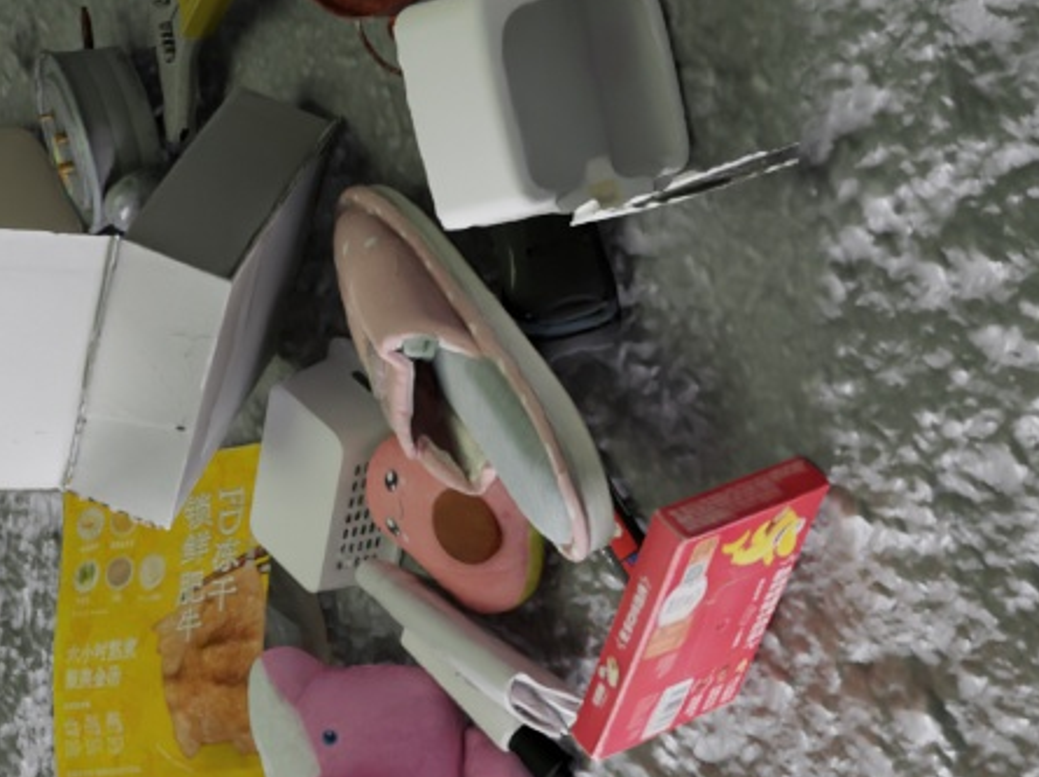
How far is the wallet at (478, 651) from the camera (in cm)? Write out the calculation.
Opposite edges: (356, 583), (568, 734)
Actual size ≈ 12.8 cm
Size in the image = sqrt((568 - 356)^2 + (734 - 583)^2) = 260 px
Focal length ≈ 2140 px
Depth = focal length * actual size / size in the image = 2140 * 12.8 / 260 = 105.4 cm
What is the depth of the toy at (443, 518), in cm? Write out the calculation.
Opposite edges: (372, 453), (533, 592)
Actual size ≈ 10.5 cm
Size in the image = sqrt((533 - 372)^2 + (592 - 453)^2) = 213 px
Depth = focal length * actual size / size in the image = 2140 * 10.5 / 213 = 105.5 cm
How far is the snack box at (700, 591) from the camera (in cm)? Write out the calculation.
Opposite edges: (811, 463), (589, 757)
Actual size ≈ 15.6 cm
Size in the image = sqrt((811 - 589)^2 + (757 - 463)^2) = 368 px
Depth = focal length * actual size / size in the image = 2140 * 15.6 / 368 = 90.7 cm
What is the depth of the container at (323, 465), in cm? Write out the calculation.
Opposite edges: (332, 340), (347, 588)
Actual size ≈ 13.2 cm
Size in the image = sqrt((347 - 332)^2 + (588 - 340)^2) = 248 px
Depth = focal length * actual size / size in the image = 2140 * 13.2 / 248 = 113.9 cm
